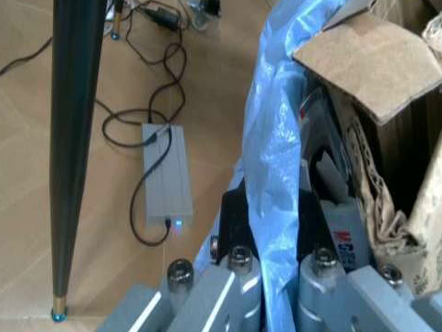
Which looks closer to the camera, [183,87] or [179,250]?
[179,250]

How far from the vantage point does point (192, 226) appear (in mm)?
906

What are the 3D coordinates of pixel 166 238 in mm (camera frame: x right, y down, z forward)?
(-157, 158, 864)

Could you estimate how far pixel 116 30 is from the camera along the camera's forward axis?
1.15 m

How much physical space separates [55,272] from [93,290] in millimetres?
178

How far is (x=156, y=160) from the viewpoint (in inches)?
36.74

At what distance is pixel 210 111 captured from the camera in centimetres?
114.6

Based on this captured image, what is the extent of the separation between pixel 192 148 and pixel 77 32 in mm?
722

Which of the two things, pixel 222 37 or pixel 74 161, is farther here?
pixel 222 37

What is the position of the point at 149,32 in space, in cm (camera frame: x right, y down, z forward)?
(-28.5, -40.1, 123.9)

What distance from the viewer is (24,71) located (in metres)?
0.98

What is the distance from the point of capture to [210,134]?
109.5cm

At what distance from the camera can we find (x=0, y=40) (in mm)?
1002

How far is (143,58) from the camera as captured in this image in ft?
3.81

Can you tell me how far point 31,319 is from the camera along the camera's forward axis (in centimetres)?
68.4

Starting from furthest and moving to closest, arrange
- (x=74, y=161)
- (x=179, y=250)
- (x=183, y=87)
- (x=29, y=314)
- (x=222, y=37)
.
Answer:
(x=222, y=37) → (x=183, y=87) → (x=179, y=250) → (x=29, y=314) → (x=74, y=161)

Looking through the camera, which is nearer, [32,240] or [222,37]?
[32,240]

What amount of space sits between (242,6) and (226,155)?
75.6cm

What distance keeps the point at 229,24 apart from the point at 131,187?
2.710 feet

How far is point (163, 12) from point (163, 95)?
1.139 ft

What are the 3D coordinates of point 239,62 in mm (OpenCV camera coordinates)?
(87, -341, 1335)

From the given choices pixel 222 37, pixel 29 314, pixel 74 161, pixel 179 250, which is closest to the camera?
pixel 74 161

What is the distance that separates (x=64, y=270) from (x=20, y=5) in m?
0.86
